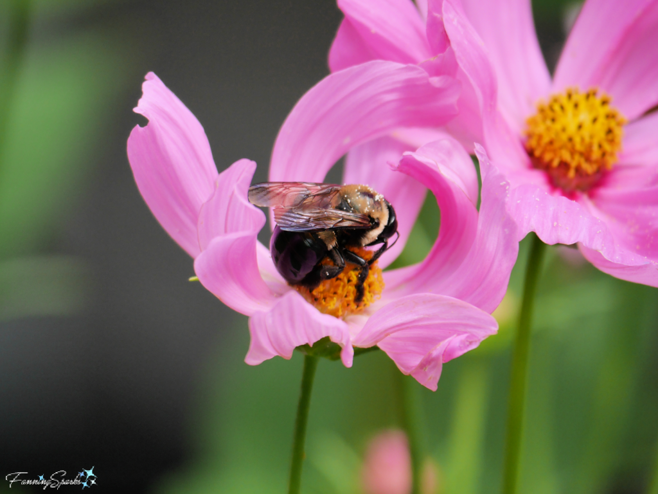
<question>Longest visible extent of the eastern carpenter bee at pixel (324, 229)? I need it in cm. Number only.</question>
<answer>2.3</answer>
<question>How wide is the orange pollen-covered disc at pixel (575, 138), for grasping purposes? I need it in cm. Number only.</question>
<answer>1.5</answer>
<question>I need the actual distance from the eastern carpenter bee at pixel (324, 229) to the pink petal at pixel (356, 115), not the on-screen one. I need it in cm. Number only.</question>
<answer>1.8</answer>
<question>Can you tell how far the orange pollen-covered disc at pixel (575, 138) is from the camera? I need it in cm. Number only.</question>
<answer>15.0</answer>
